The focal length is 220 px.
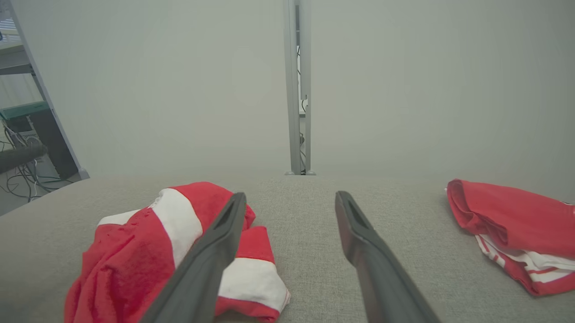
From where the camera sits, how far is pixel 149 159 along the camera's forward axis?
88.9 centimetres

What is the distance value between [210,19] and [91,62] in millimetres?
478

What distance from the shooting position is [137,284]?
173 millimetres

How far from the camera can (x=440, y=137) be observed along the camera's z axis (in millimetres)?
668

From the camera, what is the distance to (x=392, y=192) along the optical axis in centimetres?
38.6

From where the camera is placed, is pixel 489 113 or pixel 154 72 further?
pixel 154 72

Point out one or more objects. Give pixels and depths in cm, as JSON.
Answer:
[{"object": "garment", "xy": [134, 242], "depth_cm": 17.8}]

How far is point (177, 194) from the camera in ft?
0.736

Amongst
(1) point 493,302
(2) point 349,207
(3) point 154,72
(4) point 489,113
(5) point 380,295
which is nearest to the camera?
(5) point 380,295

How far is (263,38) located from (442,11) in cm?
47.5

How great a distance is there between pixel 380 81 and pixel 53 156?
1.805 metres

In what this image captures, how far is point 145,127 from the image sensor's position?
82.7 cm

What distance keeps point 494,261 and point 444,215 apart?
88 mm

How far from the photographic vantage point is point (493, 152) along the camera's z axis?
0.656 metres

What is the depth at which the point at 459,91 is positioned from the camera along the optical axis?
1.988ft

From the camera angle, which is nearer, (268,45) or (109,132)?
(268,45)

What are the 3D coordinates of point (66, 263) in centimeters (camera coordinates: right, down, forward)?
(-27.8, 10.4, 26.7)

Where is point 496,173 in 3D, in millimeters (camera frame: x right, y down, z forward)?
(664, -23, 680)
